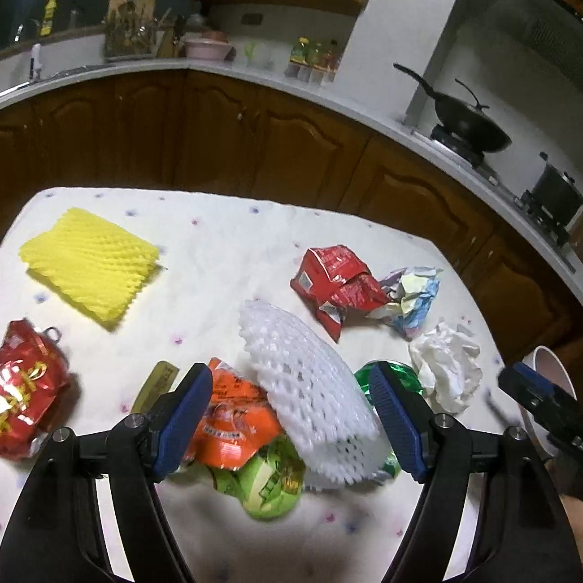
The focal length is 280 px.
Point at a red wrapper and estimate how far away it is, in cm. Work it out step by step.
Position in the image: (332, 278)
Opposite edges: (308, 250), (355, 309)
Size in the image = sqrt((355 - 308)^2 + (309 - 250)^2) = 75 px
Actual size: about 6.7 cm
Distance from the camera = focal length * actual size / size in the image = 280 * 6.7 / 75 = 25.0 cm
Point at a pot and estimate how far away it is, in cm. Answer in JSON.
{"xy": [467, 120], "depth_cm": 63.3}
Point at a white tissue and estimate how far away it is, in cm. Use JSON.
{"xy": [445, 353], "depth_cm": 21.6}
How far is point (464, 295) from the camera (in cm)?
36.4
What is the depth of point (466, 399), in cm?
20.9
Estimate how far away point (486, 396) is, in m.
0.253
